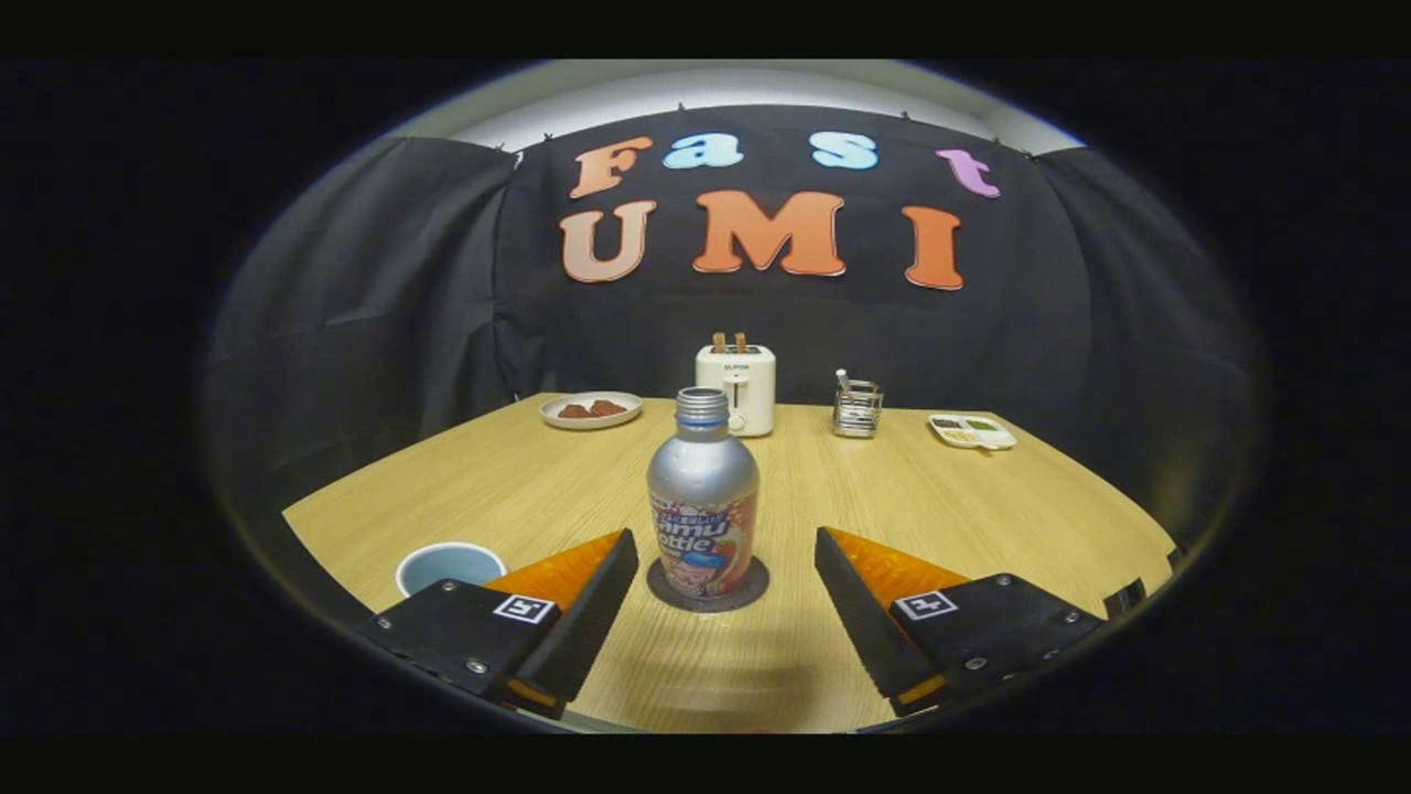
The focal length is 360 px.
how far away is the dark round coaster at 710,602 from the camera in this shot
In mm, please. 238 mm
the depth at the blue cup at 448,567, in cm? 16.1 cm
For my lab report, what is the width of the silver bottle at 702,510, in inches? 2.5 in
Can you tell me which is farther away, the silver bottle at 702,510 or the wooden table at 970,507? The wooden table
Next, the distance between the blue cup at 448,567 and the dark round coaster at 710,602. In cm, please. 19.1 cm
